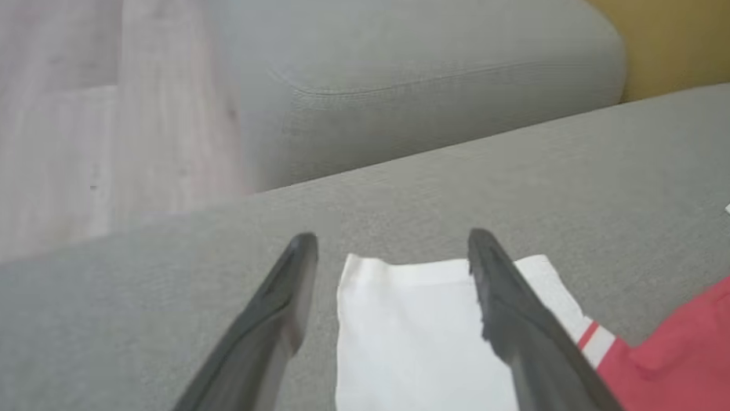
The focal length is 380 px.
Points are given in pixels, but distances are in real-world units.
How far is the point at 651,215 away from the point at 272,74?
39.1 cm

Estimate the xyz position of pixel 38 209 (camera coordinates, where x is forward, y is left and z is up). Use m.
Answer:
(0.705, 0.583, -0.006)

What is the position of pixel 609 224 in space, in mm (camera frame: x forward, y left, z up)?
(258, -173, -14)

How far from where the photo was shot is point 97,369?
0.643 feet

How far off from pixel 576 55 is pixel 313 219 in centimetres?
45.8

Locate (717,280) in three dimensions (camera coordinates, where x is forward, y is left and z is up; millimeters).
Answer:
(228, -230, -49)

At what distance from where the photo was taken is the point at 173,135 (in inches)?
32.87

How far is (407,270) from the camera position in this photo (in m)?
0.231

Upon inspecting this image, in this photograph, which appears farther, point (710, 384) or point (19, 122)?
point (19, 122)

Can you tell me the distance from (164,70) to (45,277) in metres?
0.887

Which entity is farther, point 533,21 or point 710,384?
point 533,21

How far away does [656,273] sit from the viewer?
0.757ft

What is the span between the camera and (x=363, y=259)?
0.777ft

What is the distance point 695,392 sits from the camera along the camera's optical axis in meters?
0.178

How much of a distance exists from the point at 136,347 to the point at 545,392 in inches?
8.27

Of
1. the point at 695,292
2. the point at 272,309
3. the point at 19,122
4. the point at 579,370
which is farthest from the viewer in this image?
the point at 19,122

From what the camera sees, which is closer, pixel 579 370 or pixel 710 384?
pixel 579 370

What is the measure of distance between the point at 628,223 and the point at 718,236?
0.219ft

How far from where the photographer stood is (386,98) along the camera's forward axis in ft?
1.415

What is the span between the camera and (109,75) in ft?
3.125

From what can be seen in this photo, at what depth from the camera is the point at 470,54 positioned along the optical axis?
463mm

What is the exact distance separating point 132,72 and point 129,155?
0.985 feet

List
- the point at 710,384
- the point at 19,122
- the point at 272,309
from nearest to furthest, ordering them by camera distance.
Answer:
the point at 272,309 < the point at 710,384 < the point at 19,122
